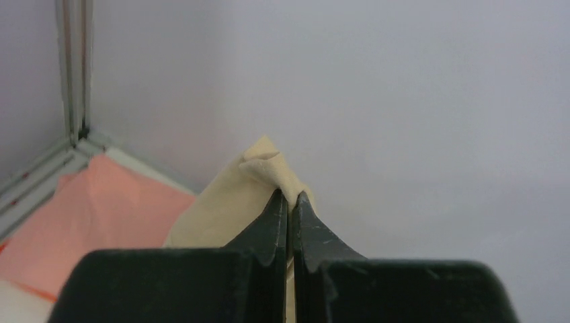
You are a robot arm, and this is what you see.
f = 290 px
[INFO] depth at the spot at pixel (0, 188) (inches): 19.0
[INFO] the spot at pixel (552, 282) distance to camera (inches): 21.1
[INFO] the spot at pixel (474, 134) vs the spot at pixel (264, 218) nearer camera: spot at pixel (264, 218)
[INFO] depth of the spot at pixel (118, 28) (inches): 16.9
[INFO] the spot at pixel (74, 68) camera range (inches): 18.9
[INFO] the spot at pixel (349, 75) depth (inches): 15.3
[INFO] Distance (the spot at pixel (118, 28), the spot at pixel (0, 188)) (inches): 13.4
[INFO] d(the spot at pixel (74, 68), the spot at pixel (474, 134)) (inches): 24.9
